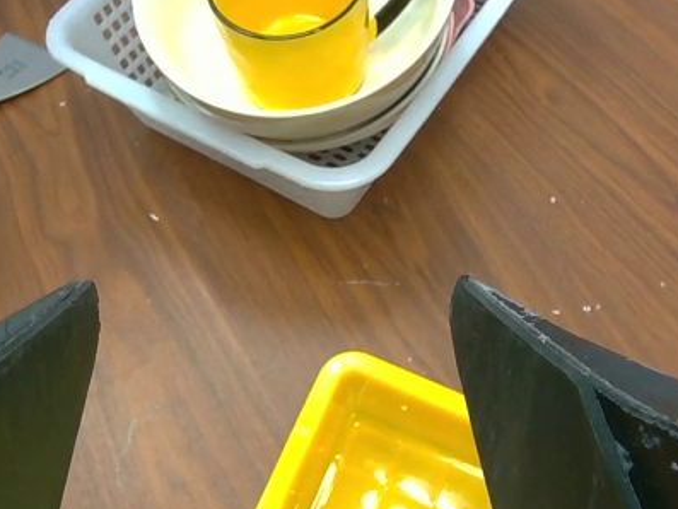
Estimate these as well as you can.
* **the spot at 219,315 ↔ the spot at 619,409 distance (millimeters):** 380
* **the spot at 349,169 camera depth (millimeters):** 368
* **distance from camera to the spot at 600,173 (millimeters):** 489
